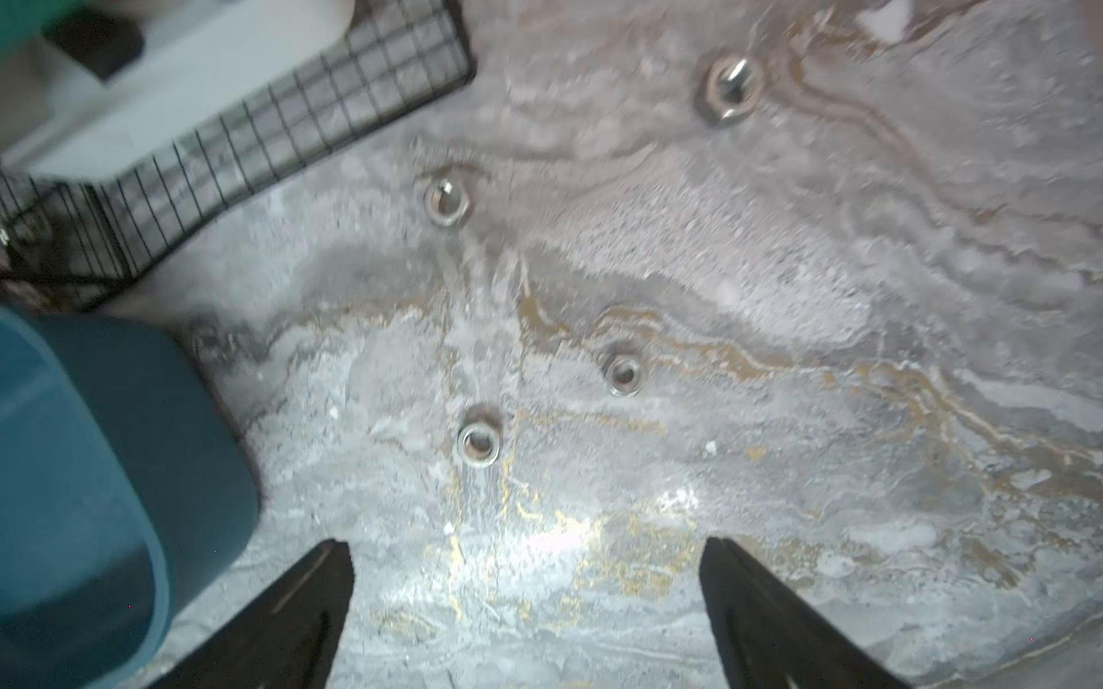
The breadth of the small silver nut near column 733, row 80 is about 26 mm.
